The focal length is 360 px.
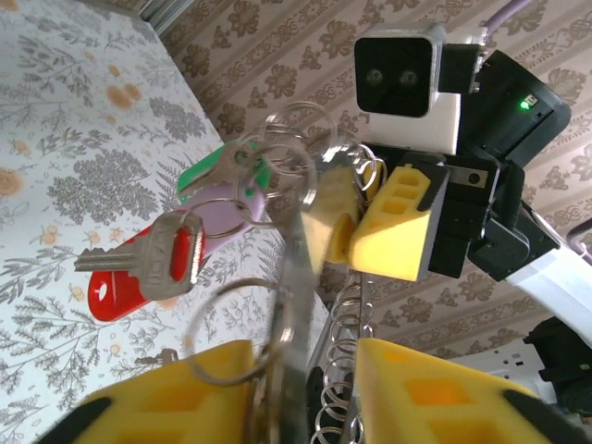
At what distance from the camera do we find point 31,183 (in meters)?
0.370

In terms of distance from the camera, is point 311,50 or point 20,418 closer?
point 20,418

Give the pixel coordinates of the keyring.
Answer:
(294, 268)

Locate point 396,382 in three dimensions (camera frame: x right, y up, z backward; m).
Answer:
(0.018, -0.030, -0.067)

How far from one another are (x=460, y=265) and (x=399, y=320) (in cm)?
65.9

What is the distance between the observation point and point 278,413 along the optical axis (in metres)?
0.076

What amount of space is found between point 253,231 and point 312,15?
0.423 metres

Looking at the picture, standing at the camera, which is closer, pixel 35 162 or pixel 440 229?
pixel 440 229

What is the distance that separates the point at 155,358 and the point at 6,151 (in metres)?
0.265

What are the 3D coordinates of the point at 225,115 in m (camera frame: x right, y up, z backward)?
(-0.161, 0.235, -0.786)

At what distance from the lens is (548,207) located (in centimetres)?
65.7

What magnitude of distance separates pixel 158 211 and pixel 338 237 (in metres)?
0.411

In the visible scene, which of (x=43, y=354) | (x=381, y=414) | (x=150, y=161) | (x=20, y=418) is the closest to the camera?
(x=381, y=414)

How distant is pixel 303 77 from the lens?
712 mm

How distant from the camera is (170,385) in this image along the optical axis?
0.071 metres

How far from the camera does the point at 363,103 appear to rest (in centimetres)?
19.9

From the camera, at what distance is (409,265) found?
0.516 feet

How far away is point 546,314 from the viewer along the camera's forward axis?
71.7 cm
